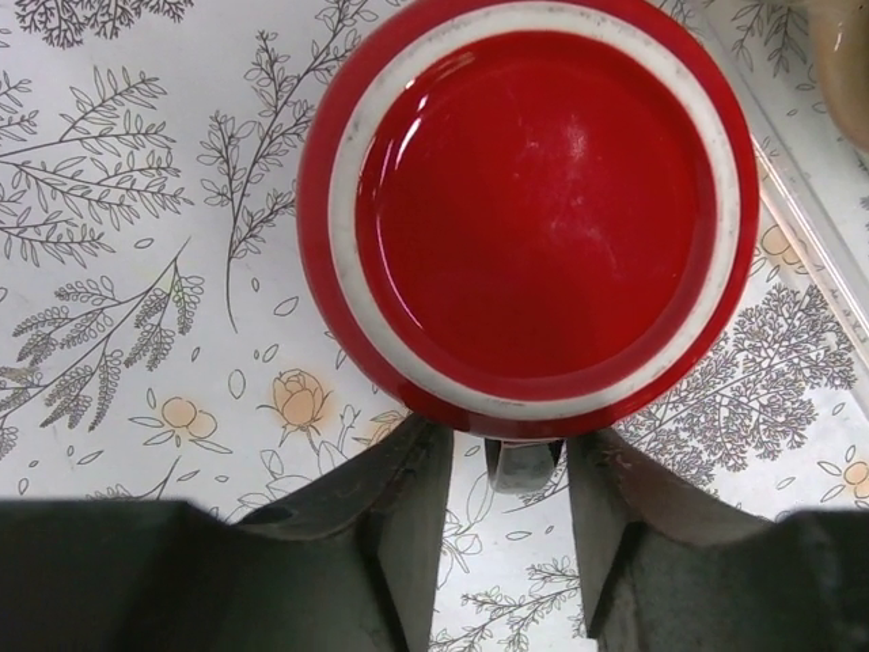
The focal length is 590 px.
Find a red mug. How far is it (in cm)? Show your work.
Position in the image: (527, 179)
Endpoints: (361, 370), (693, 38)
Size in pixels = √((693 − 361)² + (370 − 38)²) = 470 px
Real size ≈ 8.0 cm
Distance from the camera = focal length × real size ÷ size in pixels = 590 × 8.0 ÷ 470 = 10.0 cm
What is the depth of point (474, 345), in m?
0.107
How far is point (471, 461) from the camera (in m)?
0.200
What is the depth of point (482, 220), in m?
0.102
